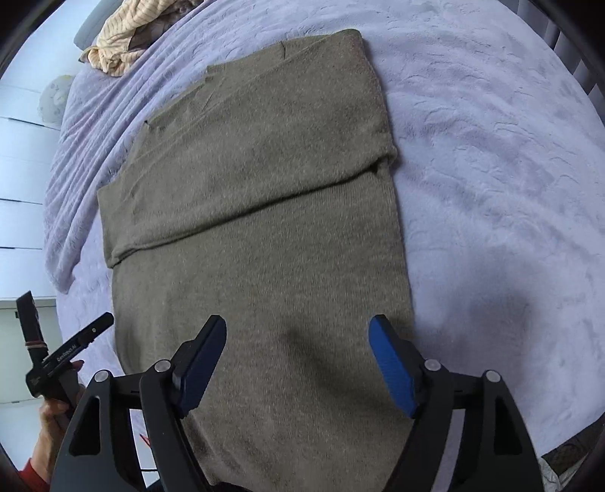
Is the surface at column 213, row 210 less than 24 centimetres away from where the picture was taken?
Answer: yep
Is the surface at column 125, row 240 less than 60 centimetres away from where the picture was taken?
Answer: yep
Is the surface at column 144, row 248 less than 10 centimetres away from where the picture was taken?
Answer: nope
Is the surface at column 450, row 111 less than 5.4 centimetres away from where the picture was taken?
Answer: nope
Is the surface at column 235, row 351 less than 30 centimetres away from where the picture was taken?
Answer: yep
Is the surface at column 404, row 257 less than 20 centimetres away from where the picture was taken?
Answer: yep
